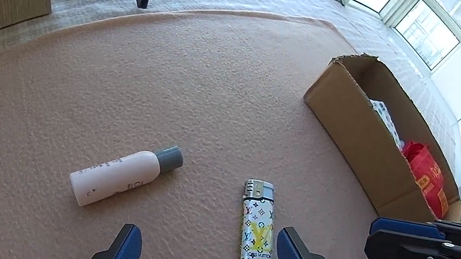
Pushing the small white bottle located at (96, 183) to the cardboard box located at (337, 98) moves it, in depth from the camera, farther
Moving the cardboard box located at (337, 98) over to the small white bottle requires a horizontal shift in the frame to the left.
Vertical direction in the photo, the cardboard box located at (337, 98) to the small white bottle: down.
